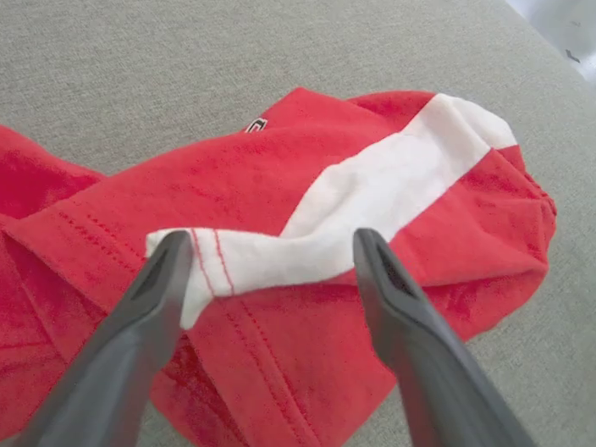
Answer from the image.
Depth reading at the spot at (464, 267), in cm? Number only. 17.5
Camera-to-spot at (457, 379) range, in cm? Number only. 7.1
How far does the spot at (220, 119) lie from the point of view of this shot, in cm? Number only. 20.8
